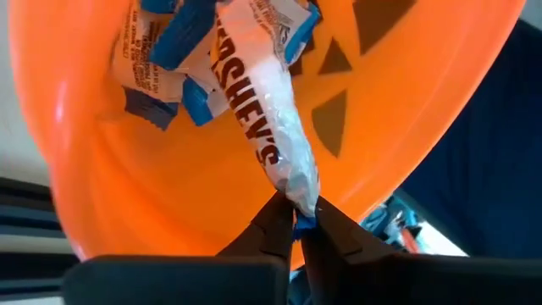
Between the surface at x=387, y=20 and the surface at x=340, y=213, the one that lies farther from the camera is the surface at x=387, y=20.
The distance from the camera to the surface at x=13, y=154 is 137 millimetres.
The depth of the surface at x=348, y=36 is 149 millimetres.
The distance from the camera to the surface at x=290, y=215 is 80 millimetres.
